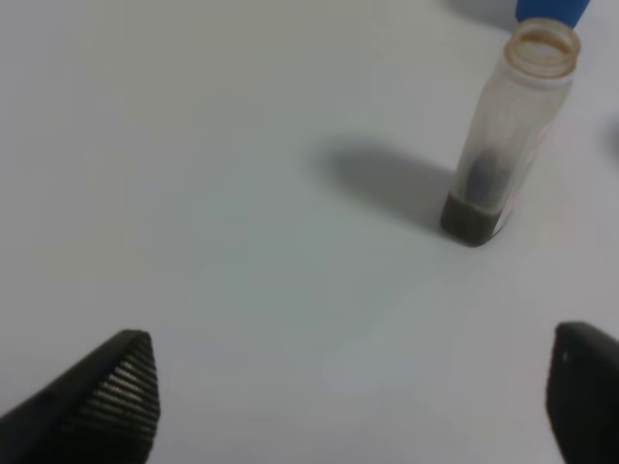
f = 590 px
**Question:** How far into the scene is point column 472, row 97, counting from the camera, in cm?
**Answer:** 45.1 cm

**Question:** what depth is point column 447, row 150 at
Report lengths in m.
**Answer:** 0.419 m

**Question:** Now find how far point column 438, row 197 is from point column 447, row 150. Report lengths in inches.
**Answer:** 1.8 in

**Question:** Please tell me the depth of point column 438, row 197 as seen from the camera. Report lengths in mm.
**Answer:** 393 mm

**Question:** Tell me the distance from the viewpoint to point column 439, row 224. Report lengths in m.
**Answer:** 0.380 m

